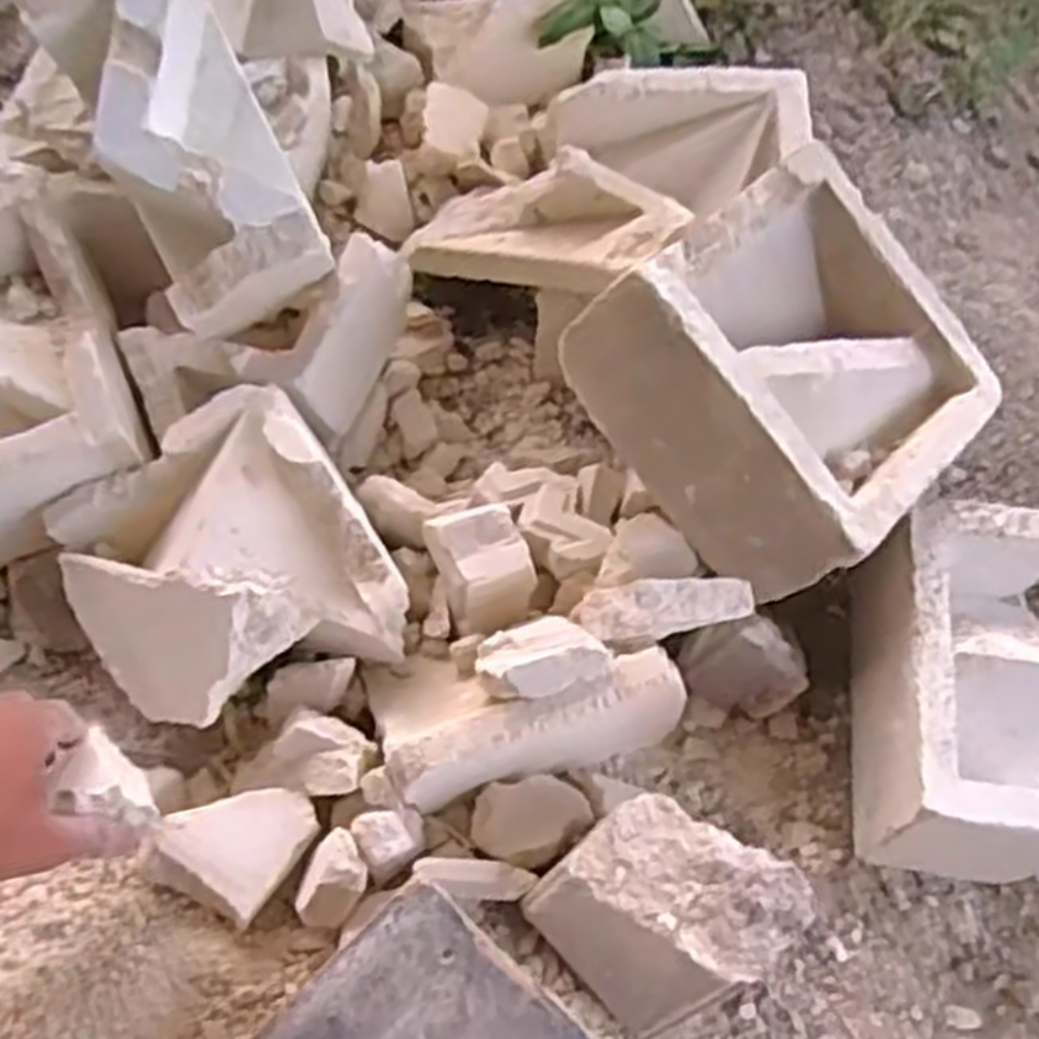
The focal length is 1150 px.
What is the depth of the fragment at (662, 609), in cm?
65.3
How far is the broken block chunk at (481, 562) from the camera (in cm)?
70.0
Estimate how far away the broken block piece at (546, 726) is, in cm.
65.6
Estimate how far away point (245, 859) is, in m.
0.616
